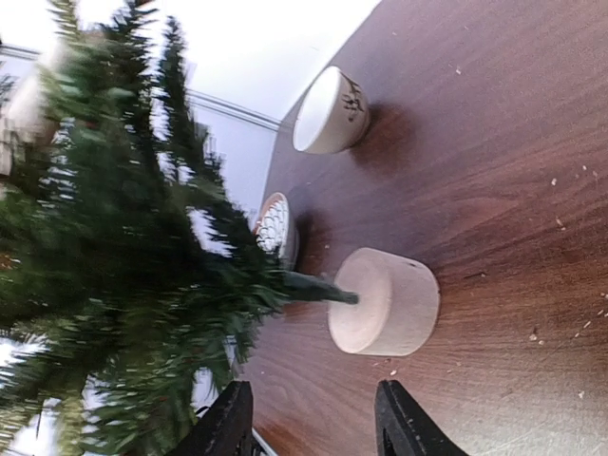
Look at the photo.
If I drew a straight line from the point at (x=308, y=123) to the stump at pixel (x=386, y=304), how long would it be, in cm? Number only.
30.6
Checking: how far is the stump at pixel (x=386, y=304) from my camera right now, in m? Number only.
0.196
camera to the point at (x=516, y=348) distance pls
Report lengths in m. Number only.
0.148
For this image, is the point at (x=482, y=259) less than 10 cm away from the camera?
No.
